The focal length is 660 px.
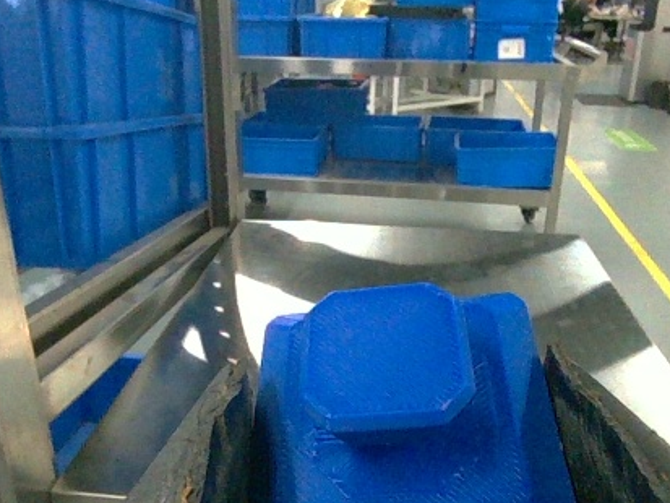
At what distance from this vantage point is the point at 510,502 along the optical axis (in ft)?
0.255

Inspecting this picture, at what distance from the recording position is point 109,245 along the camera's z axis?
2.782ft

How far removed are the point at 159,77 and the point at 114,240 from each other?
0.257 meters

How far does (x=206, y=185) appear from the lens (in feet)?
3.637

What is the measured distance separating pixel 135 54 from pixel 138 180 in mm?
169

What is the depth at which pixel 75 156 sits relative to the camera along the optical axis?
0.778 m

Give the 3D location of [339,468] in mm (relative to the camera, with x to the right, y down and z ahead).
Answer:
(1, 27, 83)

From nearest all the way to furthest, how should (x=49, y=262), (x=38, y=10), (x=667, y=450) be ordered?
1. (x=667, y=450)
2. (x=38, y=10)
3. (x=49, y=262)

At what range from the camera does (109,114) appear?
822mm

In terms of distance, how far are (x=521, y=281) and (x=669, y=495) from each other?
2.714ft

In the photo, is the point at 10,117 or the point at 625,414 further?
the point at 10,117

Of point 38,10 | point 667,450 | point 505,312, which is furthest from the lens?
point 38,10

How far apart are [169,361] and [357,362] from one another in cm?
63.1

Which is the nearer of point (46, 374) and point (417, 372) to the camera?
point (417, 372)

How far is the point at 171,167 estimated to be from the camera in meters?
0.996

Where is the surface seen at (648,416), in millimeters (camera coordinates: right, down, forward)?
(276, 146, 579)

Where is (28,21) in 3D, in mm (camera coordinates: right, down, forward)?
(-341, -256, 726)

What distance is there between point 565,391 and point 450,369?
1.6 centimetres

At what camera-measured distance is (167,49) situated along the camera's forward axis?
3.162ft

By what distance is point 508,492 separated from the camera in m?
0.078

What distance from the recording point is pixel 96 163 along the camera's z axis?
2.622ft

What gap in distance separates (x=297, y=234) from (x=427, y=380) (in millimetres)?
955

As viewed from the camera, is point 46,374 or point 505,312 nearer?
point 505,312
